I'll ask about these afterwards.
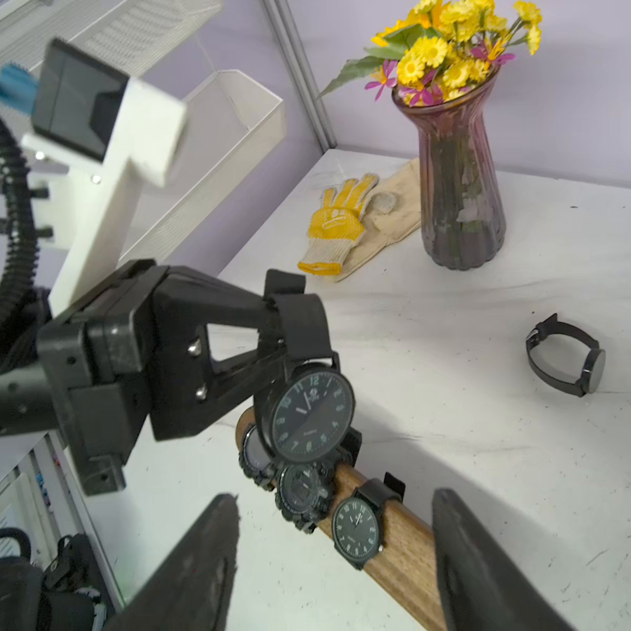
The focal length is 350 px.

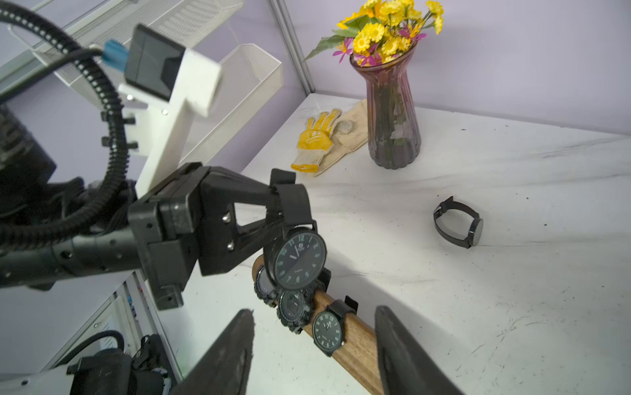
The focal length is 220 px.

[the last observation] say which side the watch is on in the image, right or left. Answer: right
